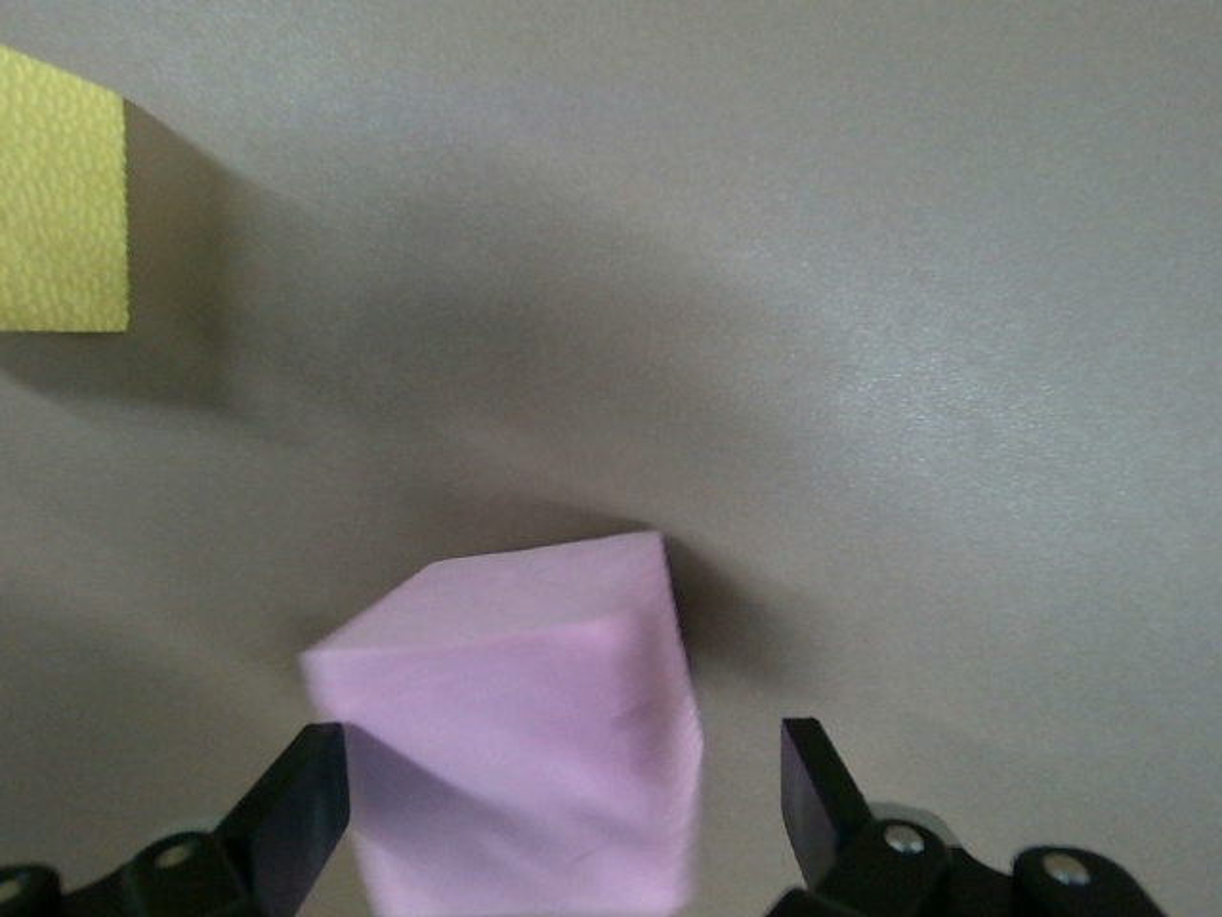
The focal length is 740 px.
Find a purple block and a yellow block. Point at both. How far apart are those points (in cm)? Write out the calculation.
Purple block: pixel (510, 692), depth ~ 13.1 cm
Yellow block: pixel (62, 123), depth ~ 17.2 cm
Gap in the image plane ~ 16.4 cm
Depth gap = 17.2 - 13.1 = 4.1 cm
Straight-line distance = sqrt(gap in the image plane**2 + depth gap**2) = sqrt(16.4**2 + 4.1**2) = 16.9 cm
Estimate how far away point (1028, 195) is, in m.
0.166
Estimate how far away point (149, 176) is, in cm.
18.8
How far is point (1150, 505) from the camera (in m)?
0.174
